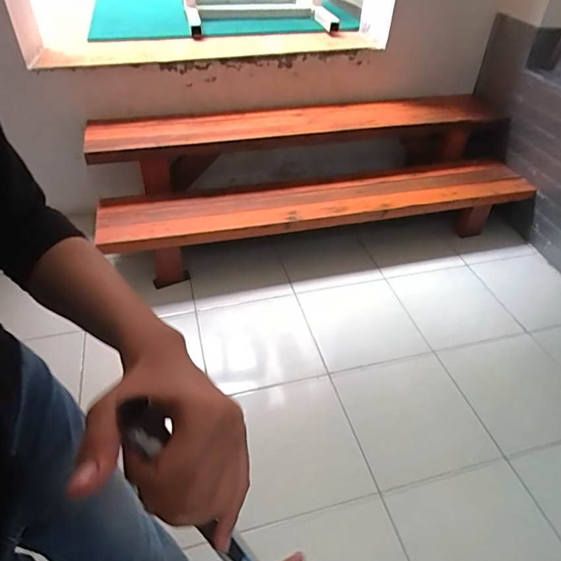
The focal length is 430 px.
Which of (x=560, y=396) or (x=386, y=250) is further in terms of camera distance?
(x=386, y=250)

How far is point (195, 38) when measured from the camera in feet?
6.270

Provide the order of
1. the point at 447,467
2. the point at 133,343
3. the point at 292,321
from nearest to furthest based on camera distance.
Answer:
the point at 133,343, the point at 447,467, the point at 292,321

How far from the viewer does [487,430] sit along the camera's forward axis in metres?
1.288

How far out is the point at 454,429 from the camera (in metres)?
1.287

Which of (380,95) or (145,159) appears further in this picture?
(380,95)

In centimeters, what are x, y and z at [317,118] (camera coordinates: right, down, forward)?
(16.3, -70.4, 186.4)

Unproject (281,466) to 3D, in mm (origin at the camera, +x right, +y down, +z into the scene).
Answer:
(3, 521, 1203)

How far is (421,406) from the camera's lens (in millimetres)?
1337

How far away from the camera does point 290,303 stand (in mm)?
1680

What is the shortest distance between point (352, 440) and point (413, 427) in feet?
0.627

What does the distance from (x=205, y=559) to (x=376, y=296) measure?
1.063 m

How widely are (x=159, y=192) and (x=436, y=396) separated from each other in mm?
1284

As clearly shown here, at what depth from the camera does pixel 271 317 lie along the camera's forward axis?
1.654 m

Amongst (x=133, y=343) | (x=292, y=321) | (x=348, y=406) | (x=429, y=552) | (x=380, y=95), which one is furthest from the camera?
(x=380, y=95)

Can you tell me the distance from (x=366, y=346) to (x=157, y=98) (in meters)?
1.327

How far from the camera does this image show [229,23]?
1973mm

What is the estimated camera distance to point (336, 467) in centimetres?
120.4

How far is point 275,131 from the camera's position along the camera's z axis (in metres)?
1.717

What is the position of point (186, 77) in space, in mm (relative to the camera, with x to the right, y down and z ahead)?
(-392, -844, 1784)

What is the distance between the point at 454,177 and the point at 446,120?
249mm

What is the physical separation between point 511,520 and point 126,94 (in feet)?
6.452

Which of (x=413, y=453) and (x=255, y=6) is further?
(x=255, y=6)
